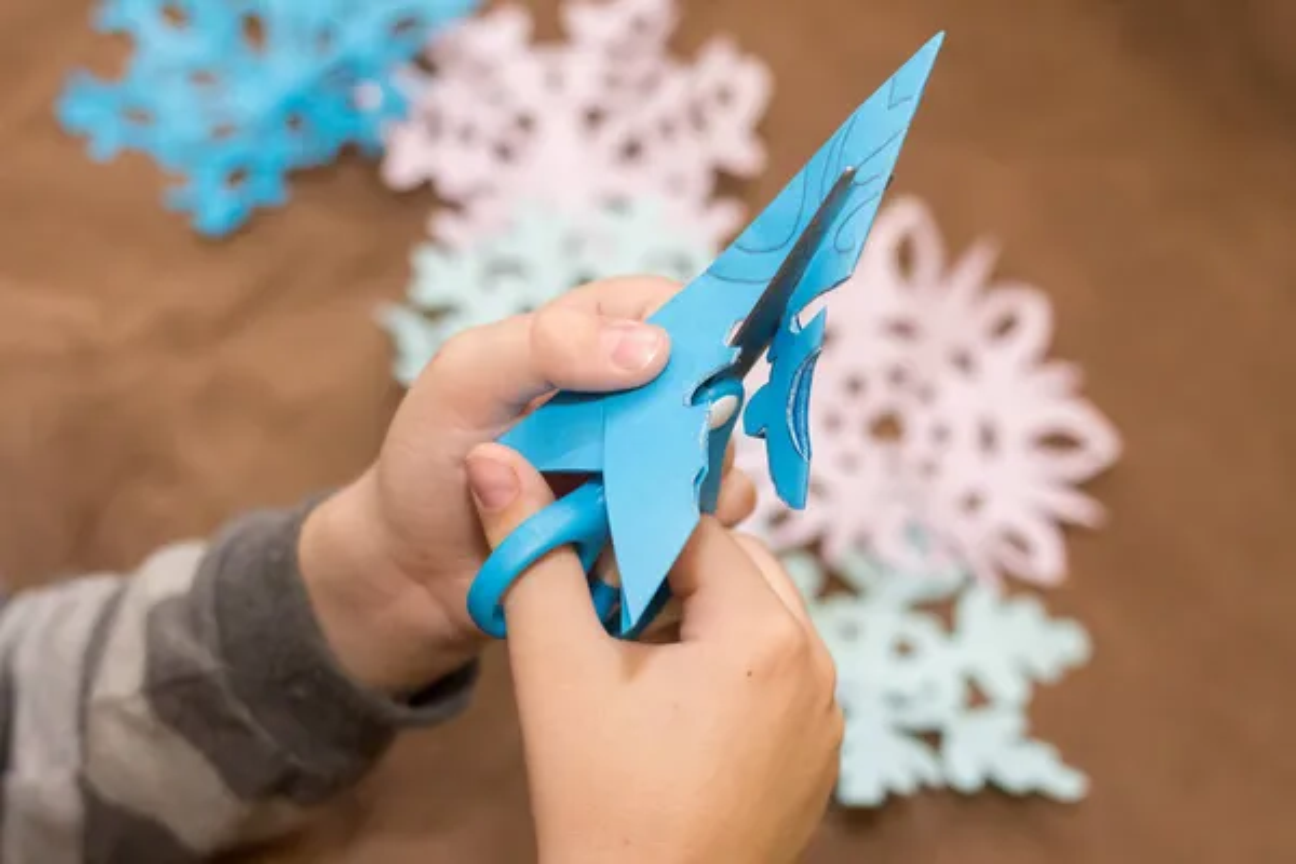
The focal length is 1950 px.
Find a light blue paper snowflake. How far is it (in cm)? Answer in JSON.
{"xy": [530, 273], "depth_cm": 67.9}
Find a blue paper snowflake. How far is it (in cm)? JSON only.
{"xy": [940, 681], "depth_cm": 62.7}
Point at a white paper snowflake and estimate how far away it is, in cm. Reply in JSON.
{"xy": [940, 420], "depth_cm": 67.7}
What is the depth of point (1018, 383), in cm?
68.7
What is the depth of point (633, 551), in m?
0.41
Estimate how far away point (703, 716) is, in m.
0.43
